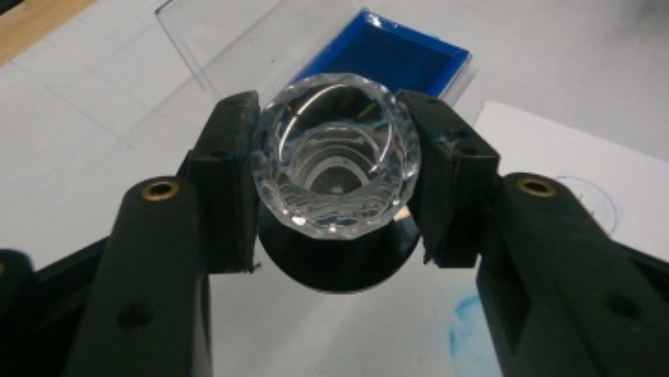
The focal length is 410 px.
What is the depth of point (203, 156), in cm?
8.1
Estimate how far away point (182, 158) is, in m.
0.26
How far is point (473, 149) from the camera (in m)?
0.08
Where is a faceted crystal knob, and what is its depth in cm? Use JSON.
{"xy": [336, 147], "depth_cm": 10.1}
